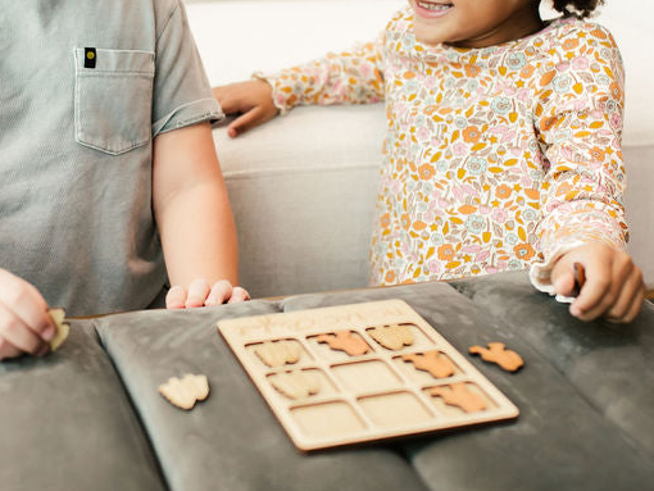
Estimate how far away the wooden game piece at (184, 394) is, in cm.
65.2
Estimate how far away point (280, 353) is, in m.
0.694
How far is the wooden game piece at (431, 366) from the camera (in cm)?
68.9
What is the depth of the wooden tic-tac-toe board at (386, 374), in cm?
67.5
